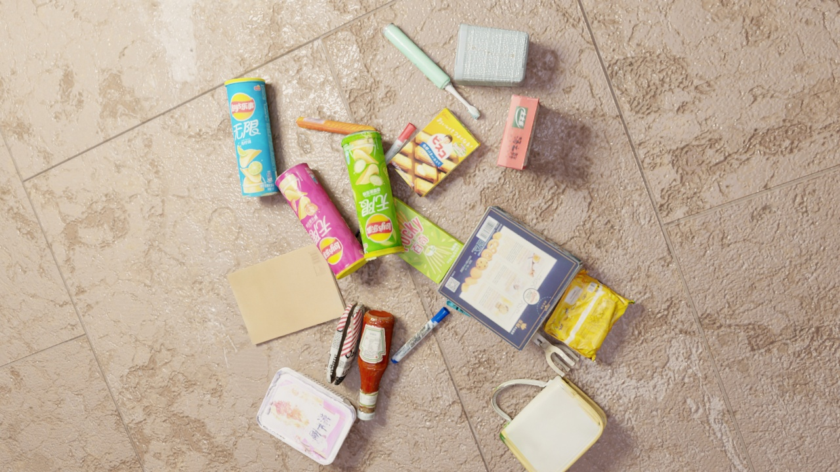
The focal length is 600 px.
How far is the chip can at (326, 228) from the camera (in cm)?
108.2
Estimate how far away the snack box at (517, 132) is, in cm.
96.7
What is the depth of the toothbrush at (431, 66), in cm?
103.3
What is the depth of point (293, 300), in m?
1.153
